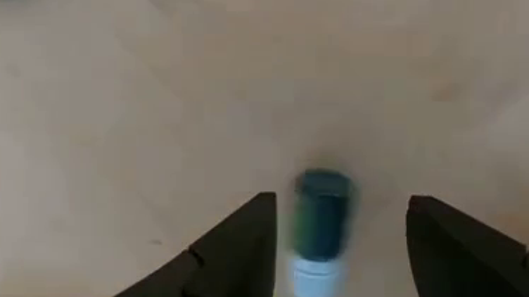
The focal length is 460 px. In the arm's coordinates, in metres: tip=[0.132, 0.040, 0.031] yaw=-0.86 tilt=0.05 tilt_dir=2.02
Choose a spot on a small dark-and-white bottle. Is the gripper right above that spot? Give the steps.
Small dark-and-white bottle: pixel (320, 234)
Where the gripper would land: (335, 142)
Offset right in the picture ≈ -0.004 m
Offset up in the picture ≈ -0.028 m
Picture right, in the arm's axes = (cos(yaw), sin(yaw)) = (cos(-0.86), sin(-0.86)) = (0.652, -0.758)
Picture up, in the arm's axes = (-sin(yaw), cos(yaw)) = (0.758, 0.652)
Move = offset right × picture right + offset up × picture up = -0.004 × (0.652, -0.758) + (-0.028) × (0.758, 0.652) = (-0.024, -0.015) m
New position = tip + move = (0.132, 0.040) + (-0.024, -0.015) = (0.108, 0.025) m
Distance to move = √((-0.024)² + (-0.015)²) = 0.028 m
Lined up (within 0.02 m)? 0.028 ≥ 0.02, so no
